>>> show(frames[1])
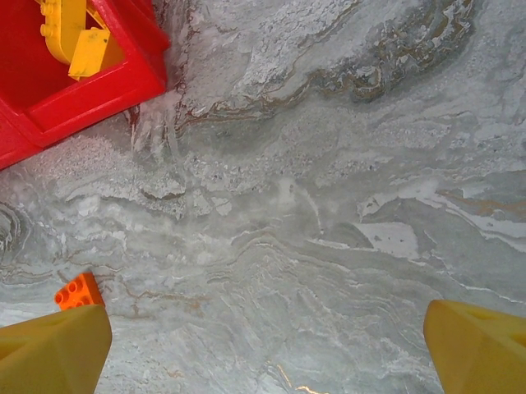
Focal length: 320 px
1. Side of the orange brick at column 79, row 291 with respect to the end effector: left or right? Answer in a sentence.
It's left for the orange brick at column 79, row 291.
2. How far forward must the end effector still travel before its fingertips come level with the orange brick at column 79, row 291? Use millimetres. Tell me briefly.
Around 120 mm forward.
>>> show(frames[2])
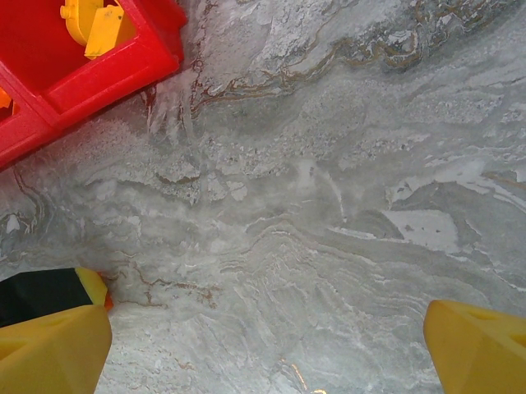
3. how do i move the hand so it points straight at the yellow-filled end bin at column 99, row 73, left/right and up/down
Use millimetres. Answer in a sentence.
Jog 114 mm left and 55 mm up.
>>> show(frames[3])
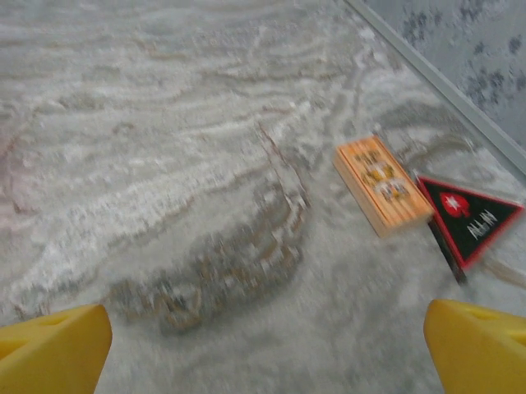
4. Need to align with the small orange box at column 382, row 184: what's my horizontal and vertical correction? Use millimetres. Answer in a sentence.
Translate 66 mm right and 2 mm up.
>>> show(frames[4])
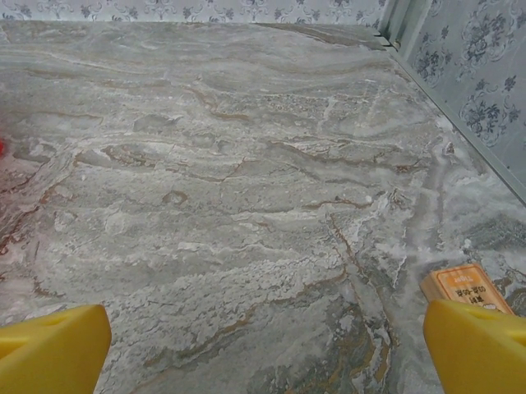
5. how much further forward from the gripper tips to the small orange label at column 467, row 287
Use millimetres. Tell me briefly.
54 mm in the pointing direction.
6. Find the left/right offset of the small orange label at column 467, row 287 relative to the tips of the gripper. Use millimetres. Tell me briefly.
100 mm right or so.
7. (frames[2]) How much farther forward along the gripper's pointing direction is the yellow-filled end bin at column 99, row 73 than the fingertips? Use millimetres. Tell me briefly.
165 mm in the pointing direction.
